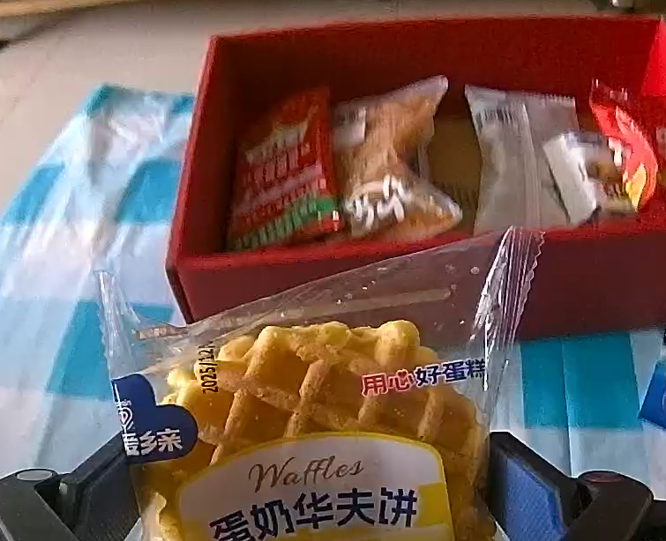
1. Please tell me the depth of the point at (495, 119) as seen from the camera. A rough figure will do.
36 cm
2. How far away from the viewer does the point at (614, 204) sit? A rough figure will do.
30 cm
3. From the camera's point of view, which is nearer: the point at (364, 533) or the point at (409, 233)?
the point at (364, 533)
